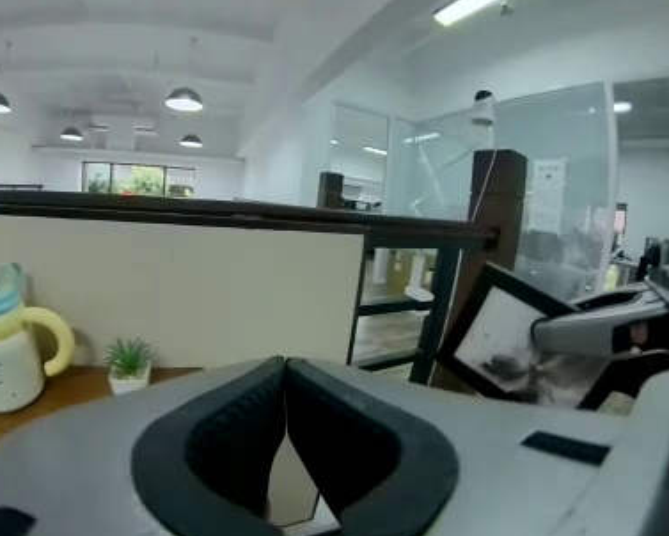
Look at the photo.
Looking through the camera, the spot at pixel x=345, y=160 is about 3.58 m away.
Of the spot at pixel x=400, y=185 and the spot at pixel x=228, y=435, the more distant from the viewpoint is the spot at pixel x=400, y=185.
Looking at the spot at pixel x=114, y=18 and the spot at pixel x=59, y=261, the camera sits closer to the spot at pixel x=59, y=261.
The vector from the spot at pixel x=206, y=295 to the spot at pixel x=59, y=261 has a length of 0.24 m.
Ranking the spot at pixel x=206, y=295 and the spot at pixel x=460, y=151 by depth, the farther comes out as the spot at pixel x=460, y=151.
